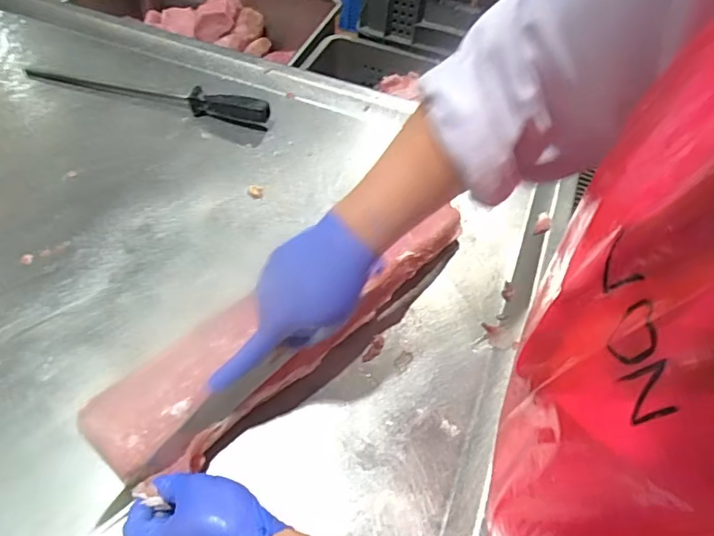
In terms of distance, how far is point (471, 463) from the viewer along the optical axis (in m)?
0.495

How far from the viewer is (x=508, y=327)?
586 mm

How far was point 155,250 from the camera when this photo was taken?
643mm

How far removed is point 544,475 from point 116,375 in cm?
42.9

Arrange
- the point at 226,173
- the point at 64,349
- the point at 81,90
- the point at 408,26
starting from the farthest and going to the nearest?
the point at 408,26 → the point at 81,90 → the point at 226,173 → the point at 64,349

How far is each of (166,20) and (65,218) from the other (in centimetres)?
96.1

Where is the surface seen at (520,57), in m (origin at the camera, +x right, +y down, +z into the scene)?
(0.114, -0.146, 0.364)

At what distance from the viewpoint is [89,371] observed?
542 mm

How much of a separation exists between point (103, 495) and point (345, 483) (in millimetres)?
216

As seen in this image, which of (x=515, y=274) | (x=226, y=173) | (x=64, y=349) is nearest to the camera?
(x=64, y=349)

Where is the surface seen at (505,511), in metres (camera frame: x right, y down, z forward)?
(0.095, 0.156, 0.335)

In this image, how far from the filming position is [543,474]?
293mm

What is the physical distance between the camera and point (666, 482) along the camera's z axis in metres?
0.205

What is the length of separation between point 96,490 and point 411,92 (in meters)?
0.974

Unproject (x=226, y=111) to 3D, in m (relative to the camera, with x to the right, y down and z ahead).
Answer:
(-0.191, -0.230, 0.767)

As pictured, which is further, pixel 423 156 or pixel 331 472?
pixel 331 472

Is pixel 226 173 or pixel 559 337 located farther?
pixel 226 173

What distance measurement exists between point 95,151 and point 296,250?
45.3 cm

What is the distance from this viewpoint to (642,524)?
0.211 metres

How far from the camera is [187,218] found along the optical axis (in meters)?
0.678

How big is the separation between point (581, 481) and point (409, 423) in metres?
0.276

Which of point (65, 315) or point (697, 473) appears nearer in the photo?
point (697, 473)

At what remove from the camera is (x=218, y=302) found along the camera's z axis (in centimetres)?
59.8
